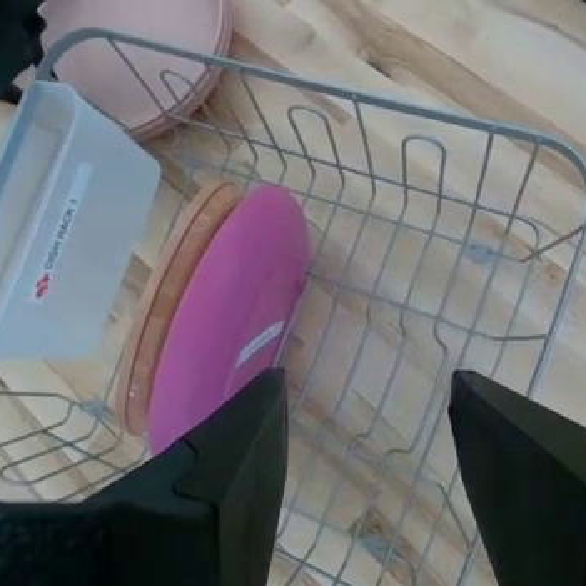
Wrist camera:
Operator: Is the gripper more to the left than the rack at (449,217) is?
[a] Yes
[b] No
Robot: [a]
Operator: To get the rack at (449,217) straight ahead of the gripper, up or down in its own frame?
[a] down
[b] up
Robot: [a]
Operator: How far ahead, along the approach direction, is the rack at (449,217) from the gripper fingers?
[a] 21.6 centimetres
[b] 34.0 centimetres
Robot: [b]
